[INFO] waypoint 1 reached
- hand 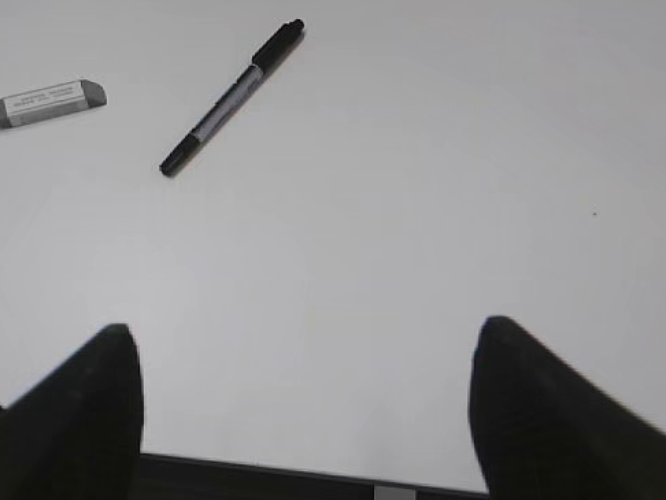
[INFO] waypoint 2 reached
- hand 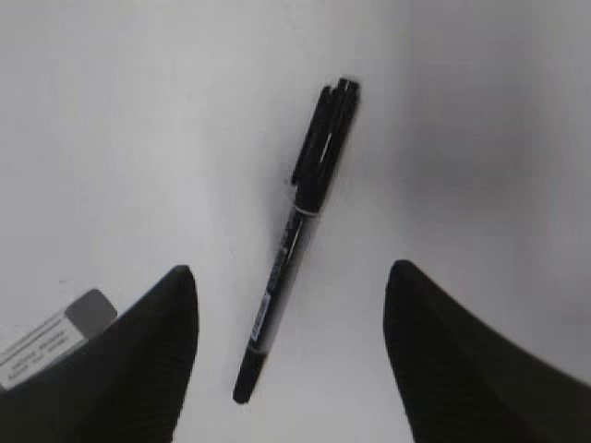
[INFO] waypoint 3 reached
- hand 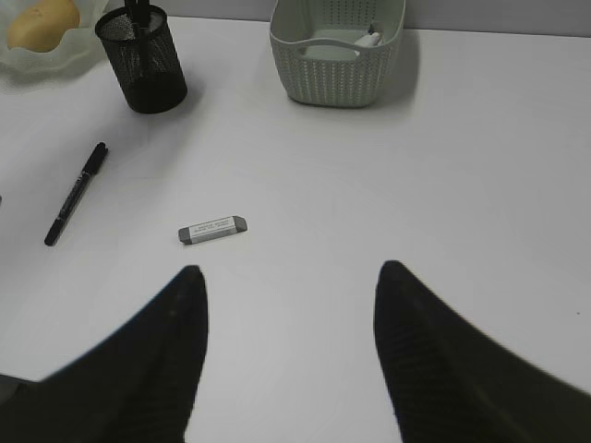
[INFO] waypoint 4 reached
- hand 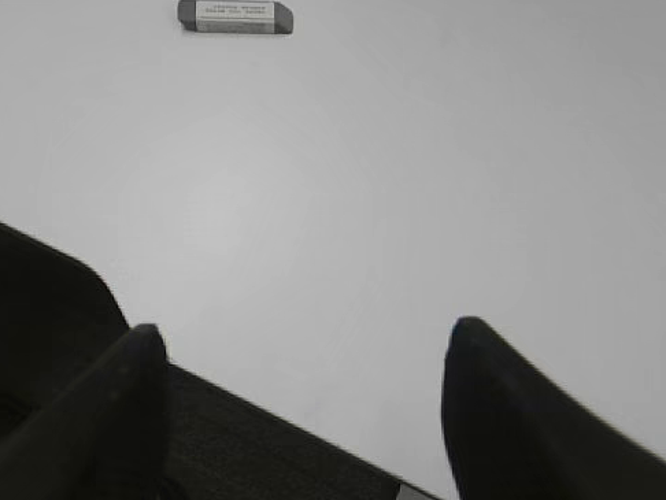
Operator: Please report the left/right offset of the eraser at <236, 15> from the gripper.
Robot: About 3.6 centimeters to the left.
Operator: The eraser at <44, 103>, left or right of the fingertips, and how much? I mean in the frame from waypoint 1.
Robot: Estimate: 14.8 centimeters to the left.
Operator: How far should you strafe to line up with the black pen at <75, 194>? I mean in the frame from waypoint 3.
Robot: For the black pen at <75, 194>: 22.3 centimeters to the left.
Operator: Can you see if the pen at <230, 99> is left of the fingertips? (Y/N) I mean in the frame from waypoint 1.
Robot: Y
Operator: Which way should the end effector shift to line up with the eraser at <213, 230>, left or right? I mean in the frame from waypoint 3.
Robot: From what I can see, left.
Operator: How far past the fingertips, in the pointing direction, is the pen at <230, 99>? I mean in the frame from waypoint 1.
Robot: The pen at <230, 99> is 29.7 centimeters ahead.
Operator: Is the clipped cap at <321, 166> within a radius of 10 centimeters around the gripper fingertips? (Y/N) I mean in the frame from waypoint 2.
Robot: Y
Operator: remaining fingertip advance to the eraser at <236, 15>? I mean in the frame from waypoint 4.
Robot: 29.3 centimeters from the fingertips.
